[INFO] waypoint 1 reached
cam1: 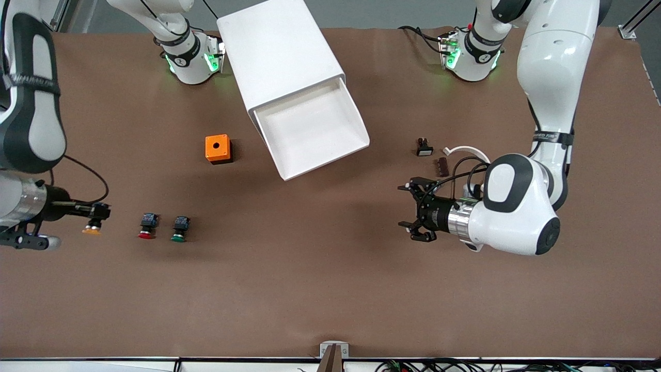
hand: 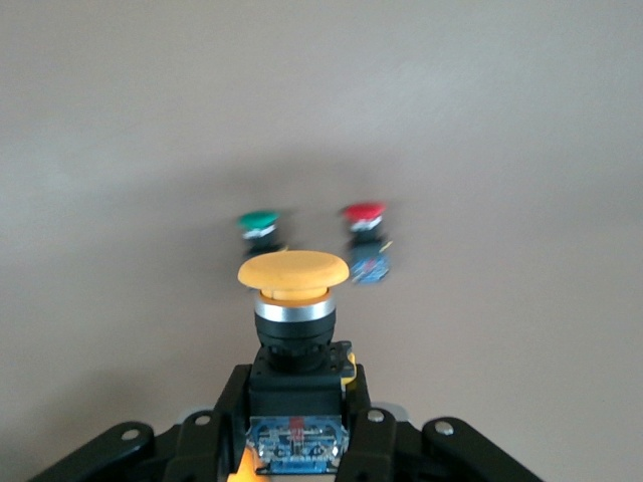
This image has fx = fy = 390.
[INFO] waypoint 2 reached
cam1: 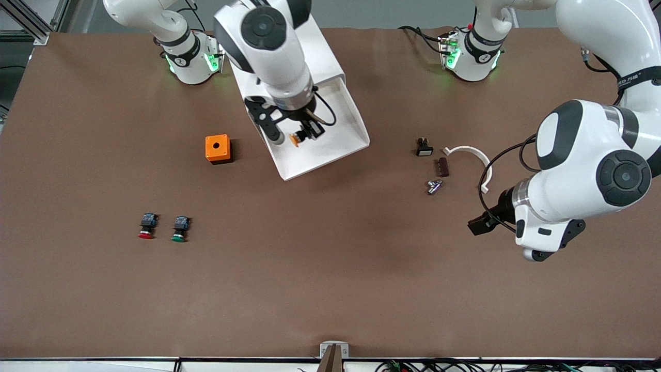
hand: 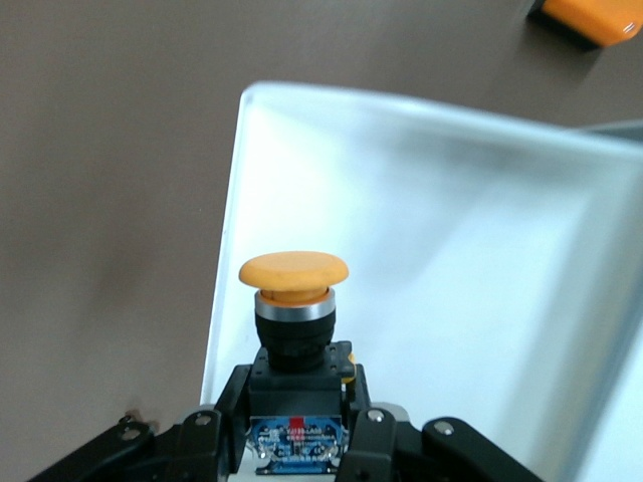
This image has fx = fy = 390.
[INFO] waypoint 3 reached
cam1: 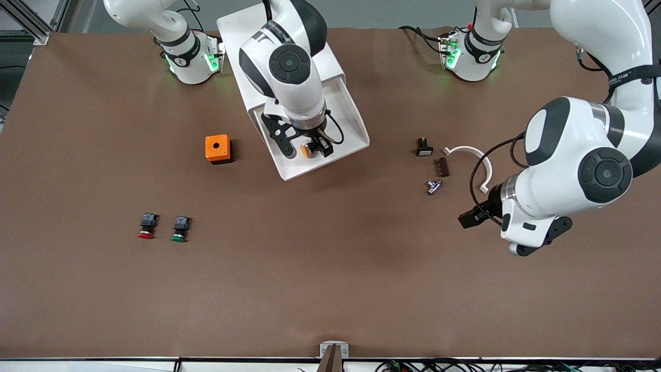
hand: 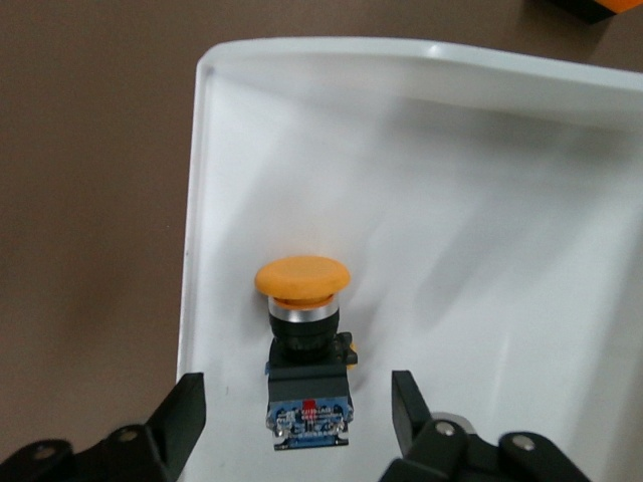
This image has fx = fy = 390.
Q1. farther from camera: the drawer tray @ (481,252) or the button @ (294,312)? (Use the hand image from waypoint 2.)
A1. drawer tray

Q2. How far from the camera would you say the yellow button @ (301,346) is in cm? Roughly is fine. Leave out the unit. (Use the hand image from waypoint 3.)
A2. 15

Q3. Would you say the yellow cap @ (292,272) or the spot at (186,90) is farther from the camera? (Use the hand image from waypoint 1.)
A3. spot at (186,90)

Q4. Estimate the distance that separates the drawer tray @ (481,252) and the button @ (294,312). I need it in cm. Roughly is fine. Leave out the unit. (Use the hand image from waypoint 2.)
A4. 15

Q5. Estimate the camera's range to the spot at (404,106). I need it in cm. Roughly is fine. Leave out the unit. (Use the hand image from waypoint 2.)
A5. 17

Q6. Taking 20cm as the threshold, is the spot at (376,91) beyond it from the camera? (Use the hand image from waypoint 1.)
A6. yes

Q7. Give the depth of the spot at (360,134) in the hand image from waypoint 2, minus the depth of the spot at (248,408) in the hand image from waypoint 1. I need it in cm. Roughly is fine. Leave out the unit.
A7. 7

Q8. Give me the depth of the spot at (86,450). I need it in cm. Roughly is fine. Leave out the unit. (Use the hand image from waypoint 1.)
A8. 10

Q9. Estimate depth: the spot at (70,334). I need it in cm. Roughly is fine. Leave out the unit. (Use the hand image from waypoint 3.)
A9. 40

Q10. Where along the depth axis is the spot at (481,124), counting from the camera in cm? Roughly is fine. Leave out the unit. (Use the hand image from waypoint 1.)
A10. 38

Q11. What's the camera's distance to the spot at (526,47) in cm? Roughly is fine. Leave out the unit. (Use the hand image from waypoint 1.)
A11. 36

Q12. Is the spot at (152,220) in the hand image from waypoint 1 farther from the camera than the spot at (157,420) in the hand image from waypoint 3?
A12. yes

